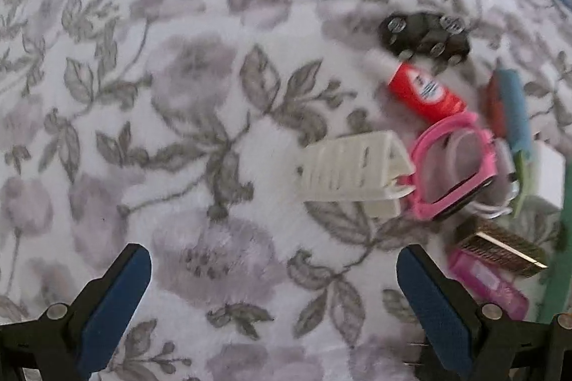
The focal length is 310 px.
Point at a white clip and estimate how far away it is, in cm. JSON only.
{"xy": [352, 170], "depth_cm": 13.7}
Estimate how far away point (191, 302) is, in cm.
15.9
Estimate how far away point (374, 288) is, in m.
0.160
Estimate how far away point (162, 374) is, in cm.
14.6
